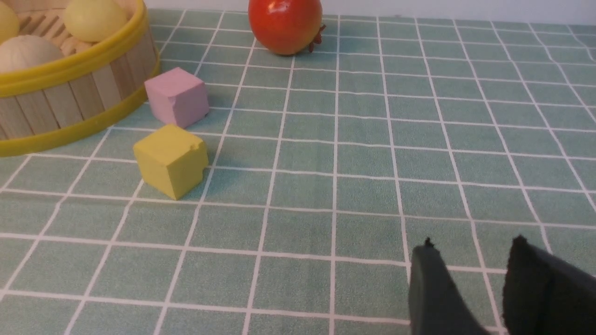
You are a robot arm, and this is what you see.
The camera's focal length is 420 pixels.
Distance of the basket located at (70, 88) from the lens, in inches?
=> Maybe 12.9 inches.
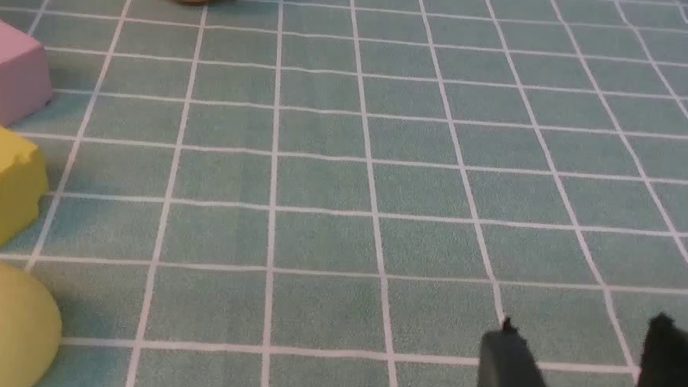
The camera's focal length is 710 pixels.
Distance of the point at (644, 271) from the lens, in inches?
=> Maybe 13.0 inches.
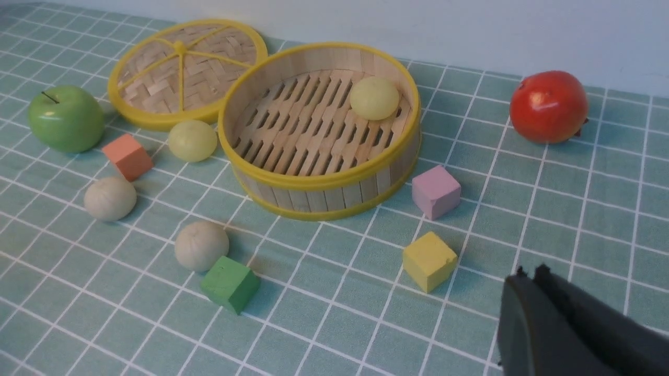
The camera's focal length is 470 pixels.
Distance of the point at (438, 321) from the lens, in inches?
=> Maybe 16.5 inches.
